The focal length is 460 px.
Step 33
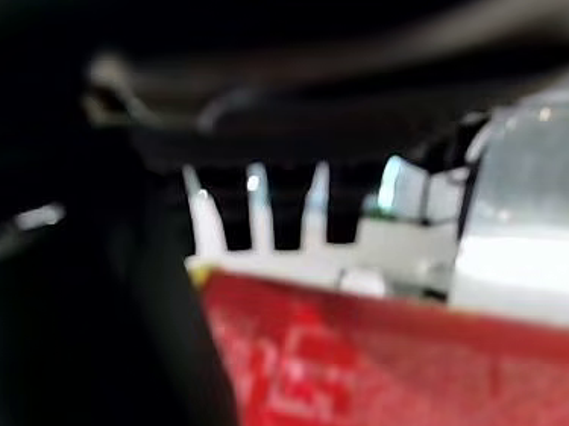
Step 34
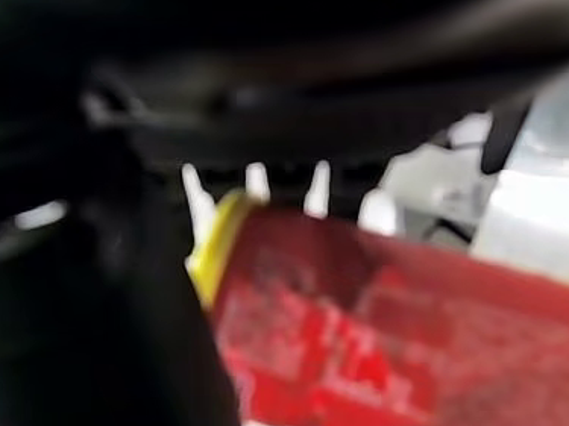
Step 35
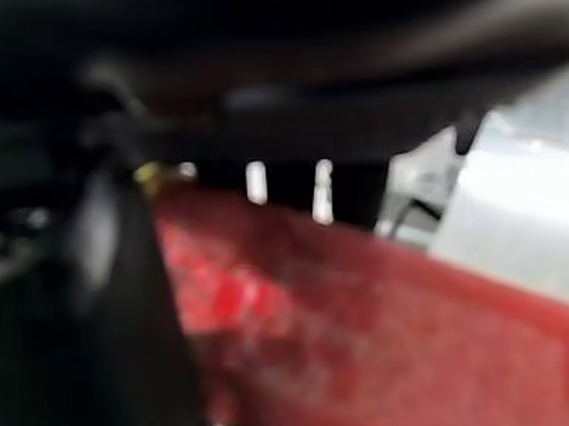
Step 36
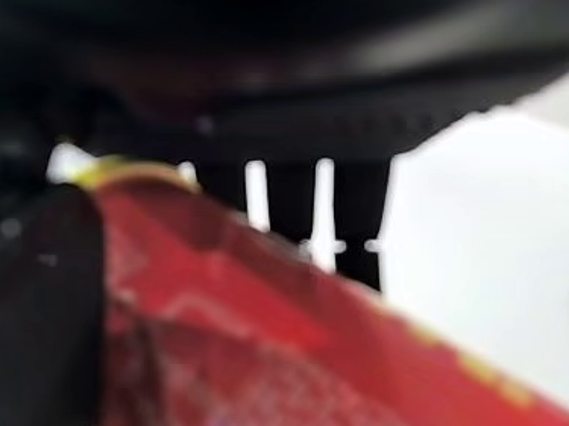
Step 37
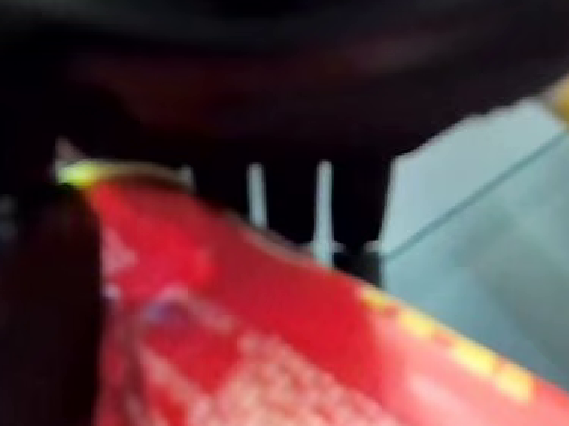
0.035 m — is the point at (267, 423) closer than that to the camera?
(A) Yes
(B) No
B
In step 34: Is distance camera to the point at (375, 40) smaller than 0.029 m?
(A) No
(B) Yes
A
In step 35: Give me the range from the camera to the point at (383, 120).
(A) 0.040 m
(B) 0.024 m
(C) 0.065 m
C
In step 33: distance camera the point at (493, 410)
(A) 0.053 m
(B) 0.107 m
B
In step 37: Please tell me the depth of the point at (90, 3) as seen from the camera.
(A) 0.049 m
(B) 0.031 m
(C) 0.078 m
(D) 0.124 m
A
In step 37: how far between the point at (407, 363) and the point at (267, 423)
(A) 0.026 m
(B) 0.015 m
A
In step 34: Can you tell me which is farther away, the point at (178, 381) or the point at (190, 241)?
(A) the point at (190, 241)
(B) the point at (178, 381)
A
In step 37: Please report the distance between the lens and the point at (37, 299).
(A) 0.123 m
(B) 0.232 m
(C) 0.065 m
C
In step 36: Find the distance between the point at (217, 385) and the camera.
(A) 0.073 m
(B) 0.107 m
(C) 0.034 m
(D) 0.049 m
A
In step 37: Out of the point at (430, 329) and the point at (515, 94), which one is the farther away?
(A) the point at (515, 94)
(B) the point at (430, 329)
B
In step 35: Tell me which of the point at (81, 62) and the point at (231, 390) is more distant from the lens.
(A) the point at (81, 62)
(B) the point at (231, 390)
B
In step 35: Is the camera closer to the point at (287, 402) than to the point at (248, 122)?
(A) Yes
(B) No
B
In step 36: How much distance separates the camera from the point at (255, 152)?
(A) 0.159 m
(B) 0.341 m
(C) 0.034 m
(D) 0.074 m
D
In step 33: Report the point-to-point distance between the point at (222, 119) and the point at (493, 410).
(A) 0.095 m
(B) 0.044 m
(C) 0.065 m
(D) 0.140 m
A
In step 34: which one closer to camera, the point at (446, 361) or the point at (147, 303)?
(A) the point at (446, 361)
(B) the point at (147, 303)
B
